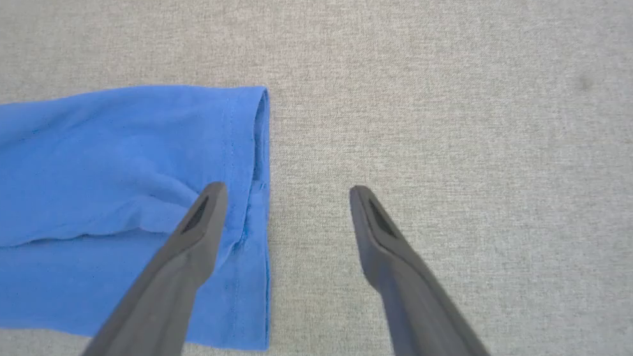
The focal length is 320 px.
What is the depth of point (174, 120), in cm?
18.1
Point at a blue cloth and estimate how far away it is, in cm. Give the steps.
Location: (34, 194)
Endpoints: (68, 97), (68, 332)
Size in the image = 332 − 97 = 235 px
Actual size ≈ 13.9 cm
Distance = focal length × actual size / size in the image = 320 × 13.9 / 235 = 18.9 cm
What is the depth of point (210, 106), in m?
0.18
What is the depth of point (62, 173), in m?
0.19
